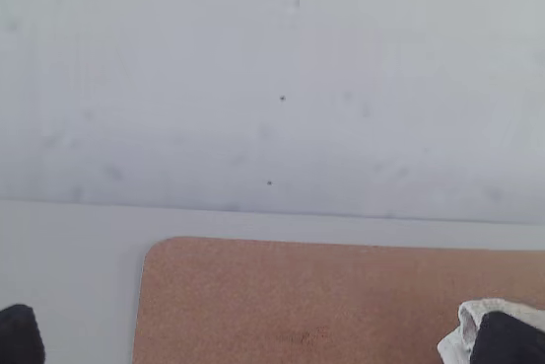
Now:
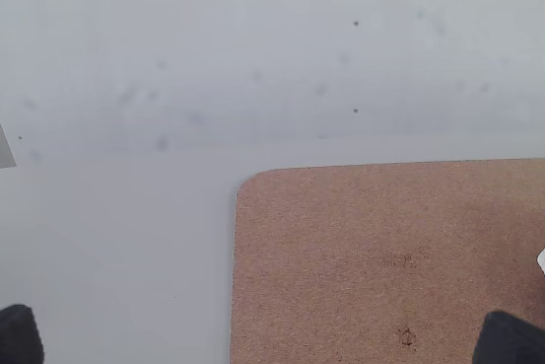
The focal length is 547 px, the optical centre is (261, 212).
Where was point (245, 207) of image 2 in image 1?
[153, 270]
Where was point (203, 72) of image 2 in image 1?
[126, 128]
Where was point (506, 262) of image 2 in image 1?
[404, 347]
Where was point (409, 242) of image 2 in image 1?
[308, 320]
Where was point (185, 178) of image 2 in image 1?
[98, 233]
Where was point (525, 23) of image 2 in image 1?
[454, 112]
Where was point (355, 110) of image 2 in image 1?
[269, 183]
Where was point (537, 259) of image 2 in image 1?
[437, 346]
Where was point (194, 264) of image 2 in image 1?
[99, 319]
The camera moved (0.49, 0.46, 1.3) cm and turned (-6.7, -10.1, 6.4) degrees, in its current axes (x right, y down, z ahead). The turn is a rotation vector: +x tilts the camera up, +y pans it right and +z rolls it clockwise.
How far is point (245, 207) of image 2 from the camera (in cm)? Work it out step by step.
Same point in image 1: (153, 270)
Lens distortion: small
Without the rotation = (153, 270) rotated by (6.7, 10.1, -6.4) degrees = (254, 211)
Shift in x = 254 - 245 = 9 px, too small to triangulate
Depth ≈ 46.0 cm
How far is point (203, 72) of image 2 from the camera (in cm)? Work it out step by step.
Same point in image 1: (126, 128)
Lens distortion: small
Without the rotation = (126, 128) rotated by (6.7, 10.1, -6.4) degrees = (211, 75)
Shift in x = 211 - 203 = 8 px, too small to triangulate
Depth ≈ 76.2 cm
